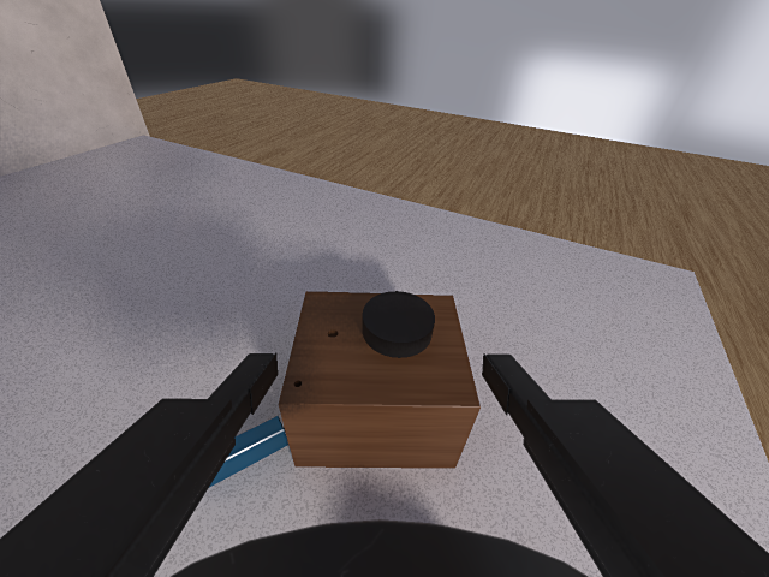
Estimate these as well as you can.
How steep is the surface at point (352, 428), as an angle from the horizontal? 90 degrees
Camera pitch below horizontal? 40 degrees
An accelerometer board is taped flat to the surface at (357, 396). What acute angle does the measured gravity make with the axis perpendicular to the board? 0 degrees
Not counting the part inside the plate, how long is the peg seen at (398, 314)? 14 millimeters
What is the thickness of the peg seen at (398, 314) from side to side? 46 millimeters
